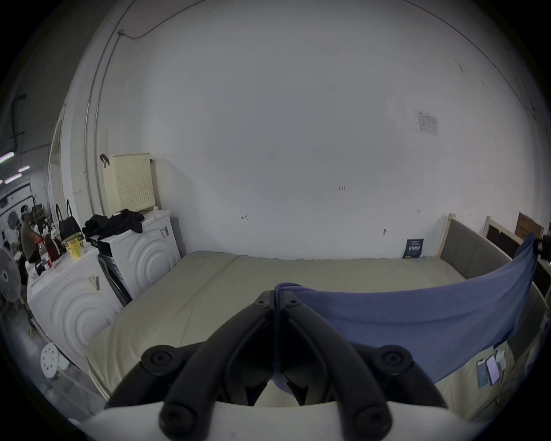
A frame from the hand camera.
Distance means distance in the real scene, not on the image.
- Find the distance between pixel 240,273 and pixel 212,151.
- ~33.0 in
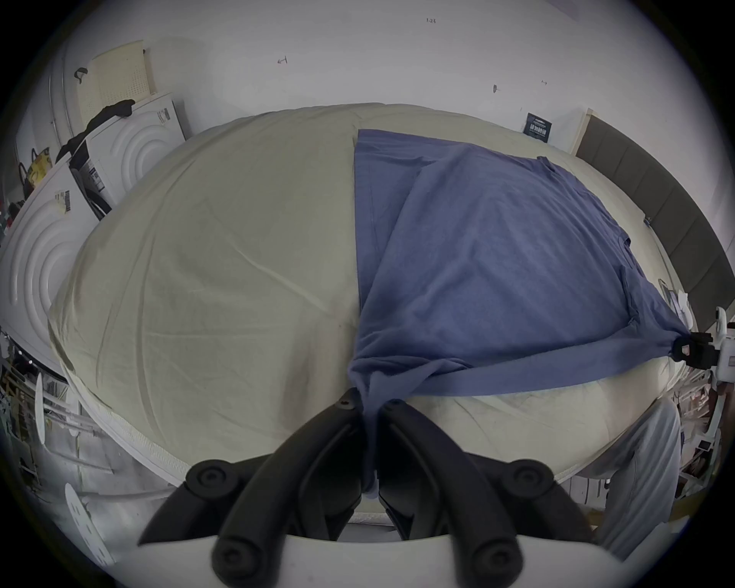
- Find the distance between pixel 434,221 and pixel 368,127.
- ~15.2 in
